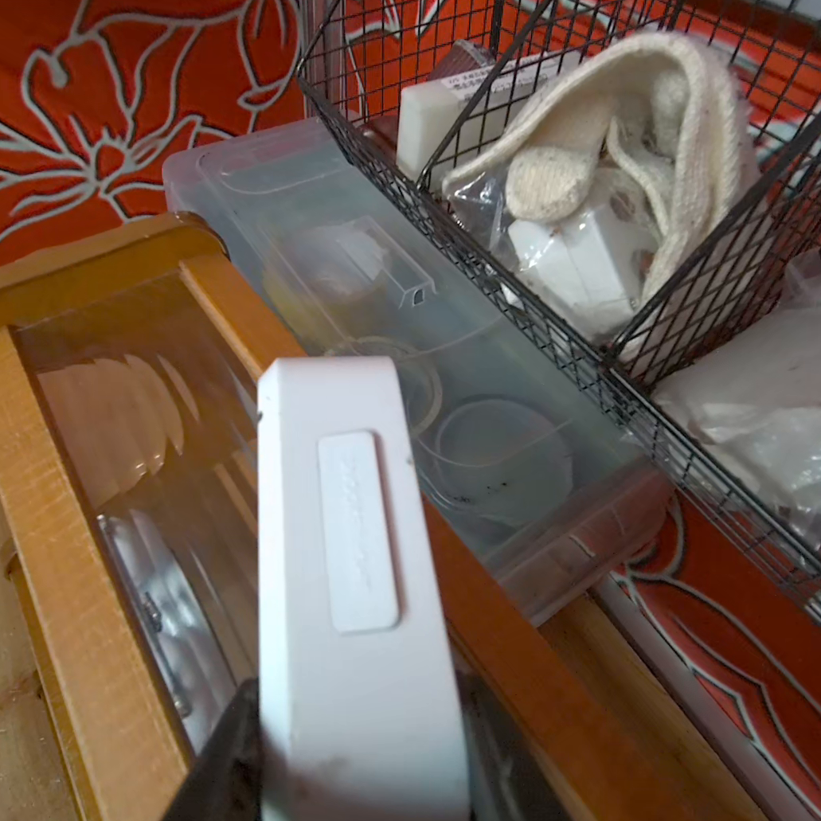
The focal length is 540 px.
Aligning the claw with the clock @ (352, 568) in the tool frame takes 0.002m to the left and 0.024m up.
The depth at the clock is 0.091m.
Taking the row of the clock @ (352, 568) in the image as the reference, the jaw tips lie below it.
